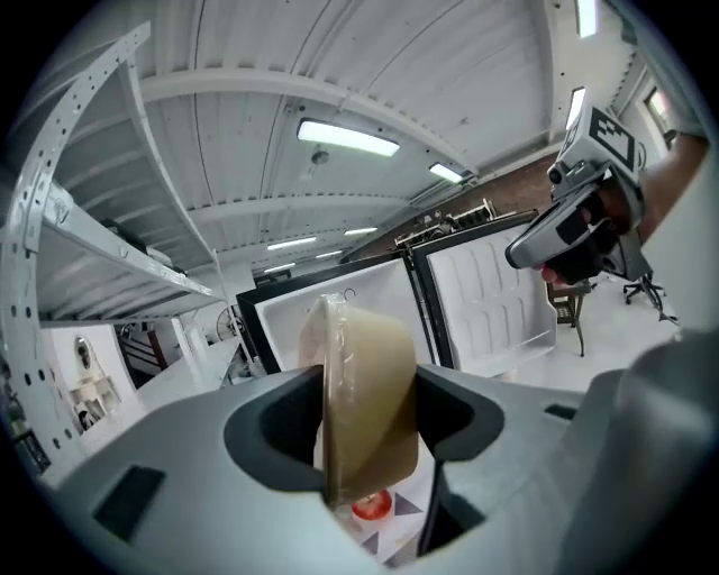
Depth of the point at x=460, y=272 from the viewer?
16.5 in.
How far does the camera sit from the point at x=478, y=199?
About 136.4 in from the camera.
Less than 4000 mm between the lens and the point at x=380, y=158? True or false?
True.
